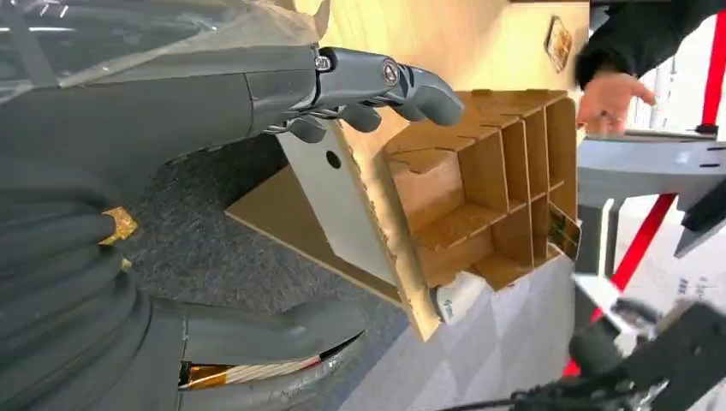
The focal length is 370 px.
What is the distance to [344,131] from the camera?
33.3 centimetres
